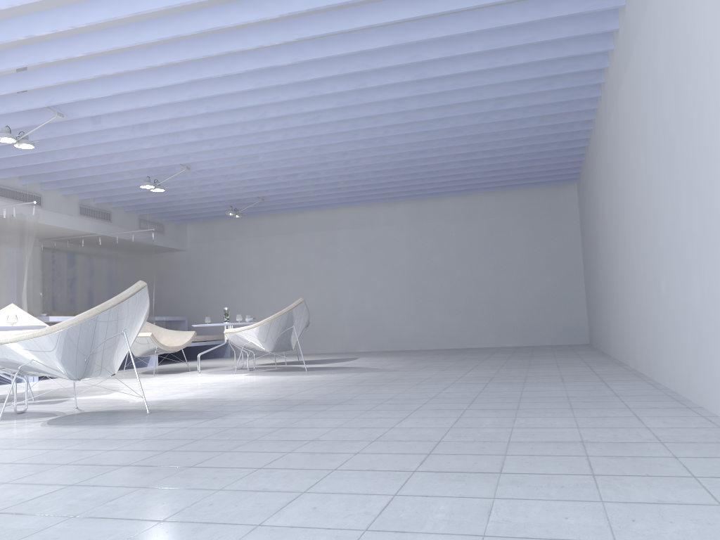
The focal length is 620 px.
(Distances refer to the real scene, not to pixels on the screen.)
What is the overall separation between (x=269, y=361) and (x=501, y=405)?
610 centimetres

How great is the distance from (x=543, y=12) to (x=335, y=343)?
7432 millimetres

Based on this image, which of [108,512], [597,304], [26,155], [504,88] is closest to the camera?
[108,512]

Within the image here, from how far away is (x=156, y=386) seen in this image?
539 centimetres

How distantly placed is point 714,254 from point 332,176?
6.61 m

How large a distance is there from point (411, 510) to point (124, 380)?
5437 millimetres

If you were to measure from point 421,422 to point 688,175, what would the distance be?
162cm

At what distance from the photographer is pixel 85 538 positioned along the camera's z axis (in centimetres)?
137

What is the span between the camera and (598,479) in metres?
1.67

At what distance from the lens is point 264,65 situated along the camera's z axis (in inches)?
189

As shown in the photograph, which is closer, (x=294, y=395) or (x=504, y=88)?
(x=294, y=395)

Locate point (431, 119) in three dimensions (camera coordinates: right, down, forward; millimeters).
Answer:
(711, -1502, 6211)

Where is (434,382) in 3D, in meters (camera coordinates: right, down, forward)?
(0.55, 0.83, 4.60)

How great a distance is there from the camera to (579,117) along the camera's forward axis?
6479mm

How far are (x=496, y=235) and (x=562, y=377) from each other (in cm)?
591

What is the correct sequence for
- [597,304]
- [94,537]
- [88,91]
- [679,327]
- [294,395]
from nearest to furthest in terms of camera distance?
[94,537]
[679,327]
[294,395]
[88,91]
[597,304]

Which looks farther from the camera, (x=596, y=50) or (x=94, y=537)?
(x=596, y=50)

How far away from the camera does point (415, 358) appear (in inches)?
310

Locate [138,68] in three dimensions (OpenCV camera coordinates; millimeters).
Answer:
(-1674, -1525, 4719)

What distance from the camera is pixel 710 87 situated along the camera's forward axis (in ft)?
7.69

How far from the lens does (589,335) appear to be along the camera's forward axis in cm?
946

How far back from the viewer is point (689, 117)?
268cm

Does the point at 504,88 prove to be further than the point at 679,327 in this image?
Yes
